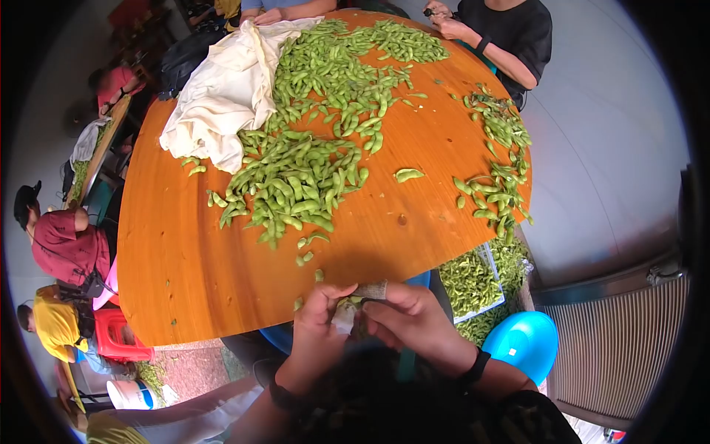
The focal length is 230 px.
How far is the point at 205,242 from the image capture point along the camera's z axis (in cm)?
34.9

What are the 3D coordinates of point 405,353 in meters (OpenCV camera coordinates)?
(0.071, 0.171, 0.253)

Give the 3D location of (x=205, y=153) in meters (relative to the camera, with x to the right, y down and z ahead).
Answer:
(-0.314, -0.147, 0.402)

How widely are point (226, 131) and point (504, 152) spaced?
0.555 metres

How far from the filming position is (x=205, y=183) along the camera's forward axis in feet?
1.301

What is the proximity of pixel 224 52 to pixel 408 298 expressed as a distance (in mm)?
574

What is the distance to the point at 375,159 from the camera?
0.371m

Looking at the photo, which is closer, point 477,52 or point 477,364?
point 477,364

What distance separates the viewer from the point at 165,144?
427 millimetres

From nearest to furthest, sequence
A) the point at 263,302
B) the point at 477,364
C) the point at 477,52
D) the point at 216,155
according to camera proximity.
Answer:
the point at 477,364
the point at 263,302
the point at 216,155
the point at 477,52

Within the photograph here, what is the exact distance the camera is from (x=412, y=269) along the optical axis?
1.012 feet

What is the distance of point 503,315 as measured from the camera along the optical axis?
938mm

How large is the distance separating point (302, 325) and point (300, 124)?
363 millimetres

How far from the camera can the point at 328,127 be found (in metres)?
0.404

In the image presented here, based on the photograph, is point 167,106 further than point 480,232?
Yes

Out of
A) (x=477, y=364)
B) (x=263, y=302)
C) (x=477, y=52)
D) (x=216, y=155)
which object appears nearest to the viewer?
(x=477, y=364)

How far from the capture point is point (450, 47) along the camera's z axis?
19.95 inches

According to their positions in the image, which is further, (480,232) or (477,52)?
(477,52)

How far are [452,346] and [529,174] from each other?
36.5 cm

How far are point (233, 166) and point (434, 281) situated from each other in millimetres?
531

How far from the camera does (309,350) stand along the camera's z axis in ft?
0.735

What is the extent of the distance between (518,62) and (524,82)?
7.4 cm

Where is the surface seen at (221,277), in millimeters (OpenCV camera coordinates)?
(-214, 92, 325)
